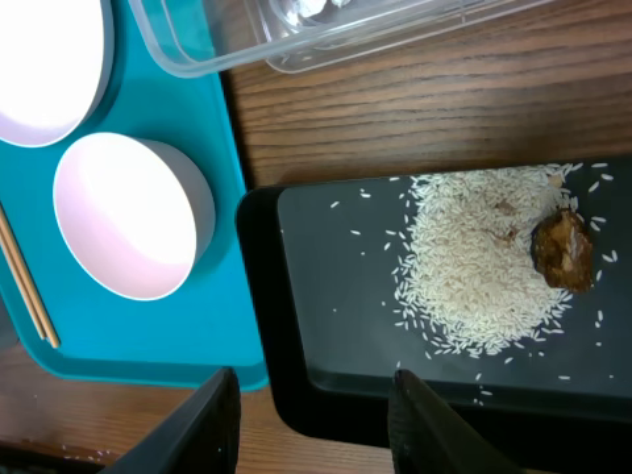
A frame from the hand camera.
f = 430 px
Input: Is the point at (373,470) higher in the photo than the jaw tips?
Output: no
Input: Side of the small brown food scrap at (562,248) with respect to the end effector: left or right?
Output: right
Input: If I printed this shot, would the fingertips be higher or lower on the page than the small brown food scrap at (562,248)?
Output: lower
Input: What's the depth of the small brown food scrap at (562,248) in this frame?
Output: 227 millimetres
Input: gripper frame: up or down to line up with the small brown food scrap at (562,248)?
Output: down
